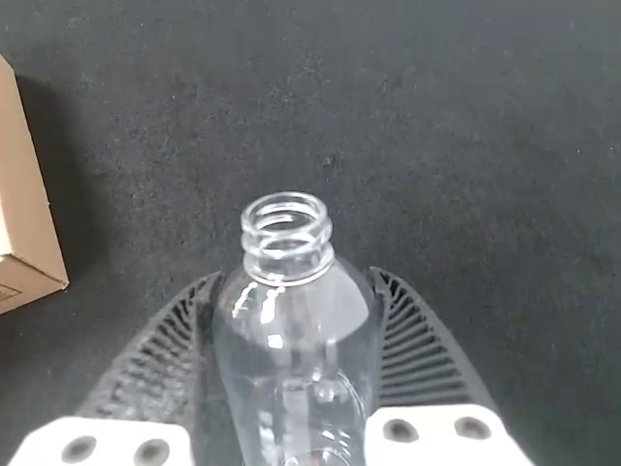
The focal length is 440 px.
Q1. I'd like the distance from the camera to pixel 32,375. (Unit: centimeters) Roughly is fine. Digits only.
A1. 22

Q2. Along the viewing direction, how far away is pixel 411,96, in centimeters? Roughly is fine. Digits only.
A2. 27

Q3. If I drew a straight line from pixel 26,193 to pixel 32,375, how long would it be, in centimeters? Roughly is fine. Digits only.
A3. 9

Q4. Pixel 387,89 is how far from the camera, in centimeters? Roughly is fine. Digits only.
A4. 27

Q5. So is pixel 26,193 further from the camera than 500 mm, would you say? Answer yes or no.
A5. no

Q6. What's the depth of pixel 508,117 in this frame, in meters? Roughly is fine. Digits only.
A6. 0.26

